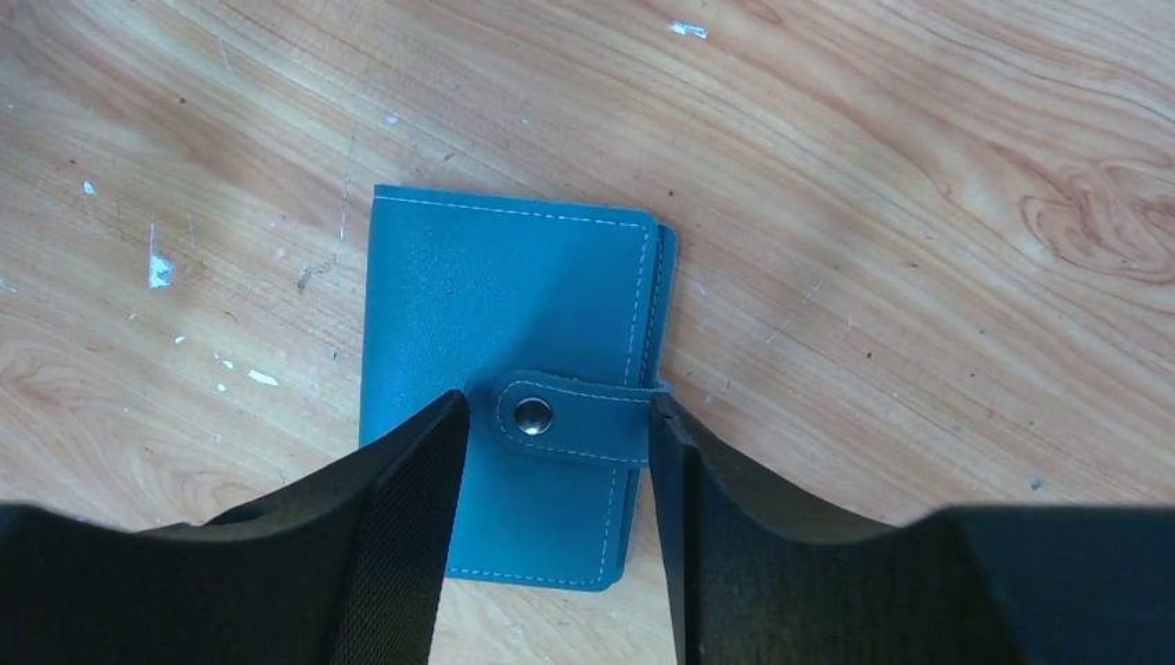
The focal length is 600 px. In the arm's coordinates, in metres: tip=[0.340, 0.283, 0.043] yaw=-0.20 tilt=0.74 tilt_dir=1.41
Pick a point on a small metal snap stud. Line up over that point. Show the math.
Small metal snap stud: pixel (532, 412)
Spot straight below the gripper: (558, 407)
Offset right in the picture: about -0.006 m
Offset up in the picture: about -0.001 m
Picture right, in the arm's axes = (cos(yaw), sin(yaw)) = (cos(-0.20), sin(-0.20)) = (0.980, -0.199)
Picture up, in the arm's axes = (-sin(yaw), cos(yaw)) = (0.199, 0.980)
Move = offset right * picture right + offset up * picture up = -0.006 * (0.980, -0.199) + (-0.001) * (0.199, 0.980) = (-0.006, 0.000) m
Target = tip + move = (0.340, 0.283) + (-0.006, 0.000) = (0.334, 0.283) m
Length of the move = sqrt((-0.006)^2 + 0.000^2) = 0.006 m
Lined up before the move (within 0.02 m)? 0.006 < 0.02, so yes
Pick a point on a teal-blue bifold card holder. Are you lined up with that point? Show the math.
Teal-blue bifold card holder: pixel (520, 287)
Spot straight below the gripper: (558, 407)
Offset right in the picture: about -0.009 m
Offset up in the picture: about 0.030 m
Picture right, in the arm's axes = (cos(yaw), sin(yaw)) = (cos(-0.20), sin(-0.20)) = (0.980, -0.199)
Picture up, in the arm's axes = (-sin(yaw), cos(yaw)) = (0.199, 0.980)
Move = offset right * picture right + offset up * picture up = -0.009 * (0.980, -0.199) + 0.030 * (0.199, 0.980) = (-0.003, 0.031) m
Target = tip + move = (0.340, 0.283) + (-0.003, 0.031) = (0.337, 0.314) m
Length of the move = sqrt((-0.003)^2 + 0.031^2) = 0.031 m
Lined up (within 0.02 m)? 0.031 >= 0.02, so no
